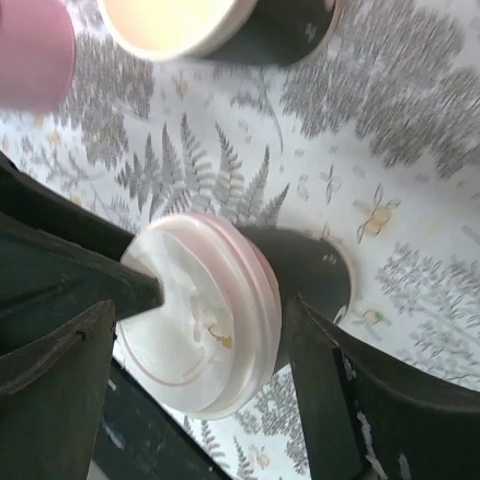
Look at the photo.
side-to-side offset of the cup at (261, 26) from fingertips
2.5 cm right

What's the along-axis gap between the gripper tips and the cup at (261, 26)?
Roughly 10.9 cm

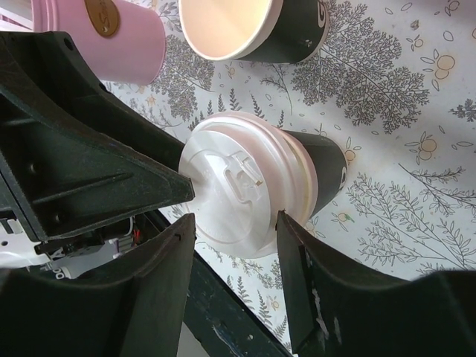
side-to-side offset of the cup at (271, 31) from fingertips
2.3 cm right

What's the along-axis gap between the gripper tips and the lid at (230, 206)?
Roughly 1.5 cm

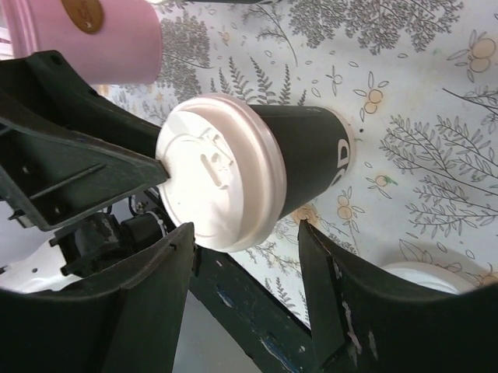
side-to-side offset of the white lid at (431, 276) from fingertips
11.3 cm right

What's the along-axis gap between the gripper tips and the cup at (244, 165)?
Roughly 1.6 cm

